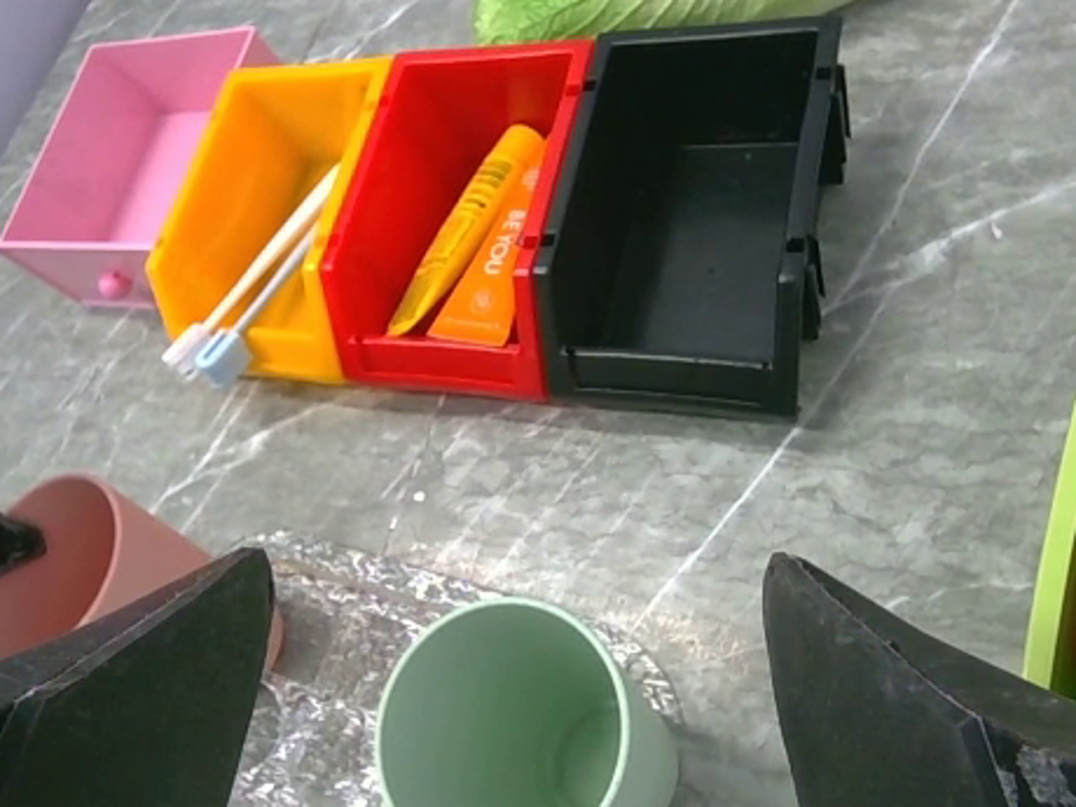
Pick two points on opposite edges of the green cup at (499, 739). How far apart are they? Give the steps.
True span ≈ 9.0 cm
Opposite edges: (381, 784), (635, 689)
Apparent span = √((635 - 381)² + (784 - 689)²) = 271 px
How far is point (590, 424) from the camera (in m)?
0.471
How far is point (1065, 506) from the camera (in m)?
0.305
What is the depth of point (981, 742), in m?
0.075
